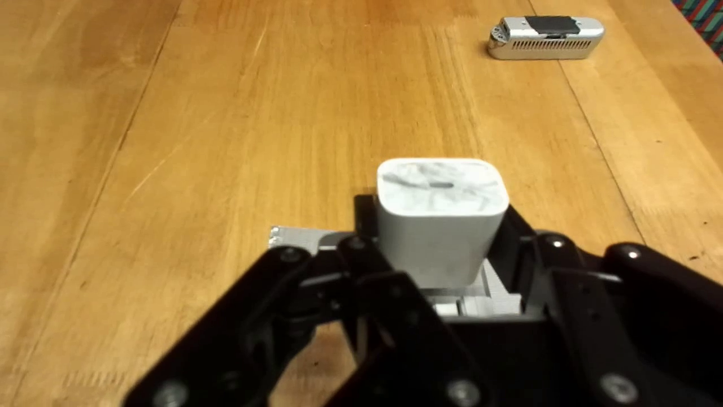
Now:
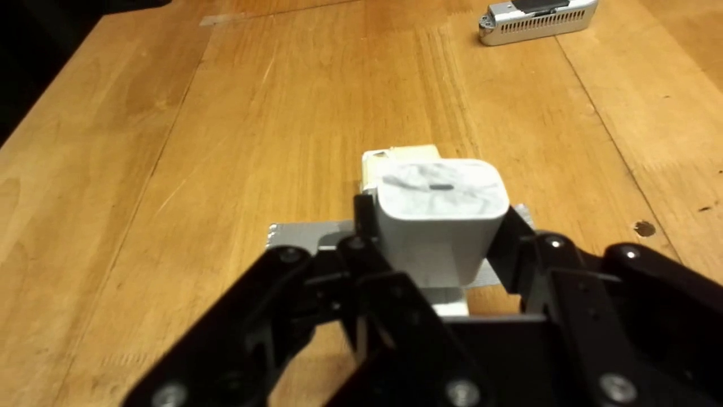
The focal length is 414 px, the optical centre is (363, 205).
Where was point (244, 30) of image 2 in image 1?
out of view
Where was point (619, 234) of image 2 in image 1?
hidden
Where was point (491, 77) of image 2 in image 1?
[499, 93]
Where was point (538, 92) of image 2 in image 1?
[545, 118]
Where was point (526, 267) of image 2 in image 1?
on the gripper
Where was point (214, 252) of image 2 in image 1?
[204, 254]
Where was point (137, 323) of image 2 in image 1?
[110, 333]
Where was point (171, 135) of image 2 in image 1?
[143, 101]
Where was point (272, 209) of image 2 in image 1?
[272, 209]
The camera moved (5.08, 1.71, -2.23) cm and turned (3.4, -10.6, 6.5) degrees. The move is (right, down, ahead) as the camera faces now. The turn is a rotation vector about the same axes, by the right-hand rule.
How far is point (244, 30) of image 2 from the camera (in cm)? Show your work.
Match in image 1: out of view, so can't triangulate
Estimated depth ≈ 41.4 cm
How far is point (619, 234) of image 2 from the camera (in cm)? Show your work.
Match in image 1: hidden, so can't triangulate
Estimated depth ≈ 21.5 cm
